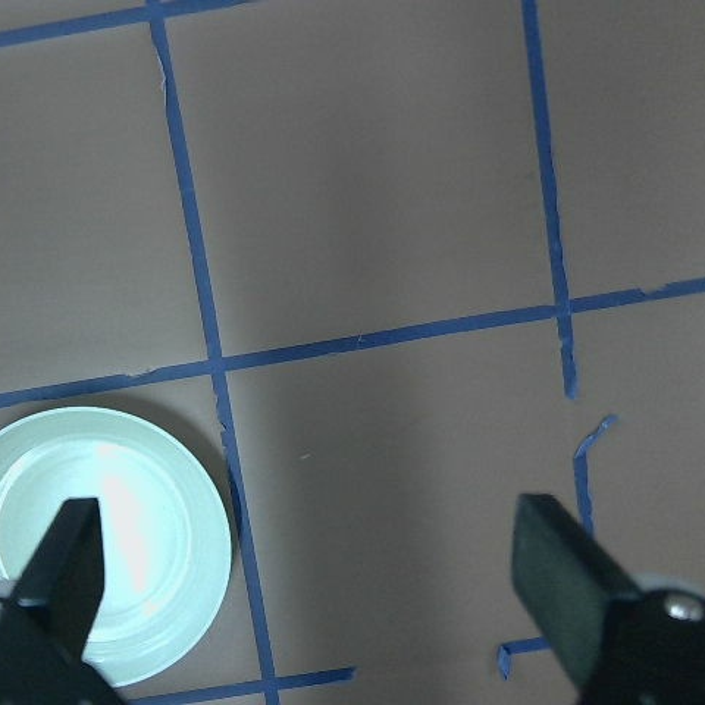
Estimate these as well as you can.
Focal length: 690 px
side-to-side offset of the mint-green plate at x=157, y=536 from fingertips
Report lengths in mm. Roughly is fine. Format: JSON Count left as positive. Answer: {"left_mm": 88}
in the cam frame, jaws up or down toward the mint-green plate at x=157, y=536
Format: JSON Answer: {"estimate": "down"}
Along the gripper's axis, how far is the mint-green plate at x=157, y=536 ahead of the jaws in mm? Roughly is fine. Format: JSON Answer: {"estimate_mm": 295}
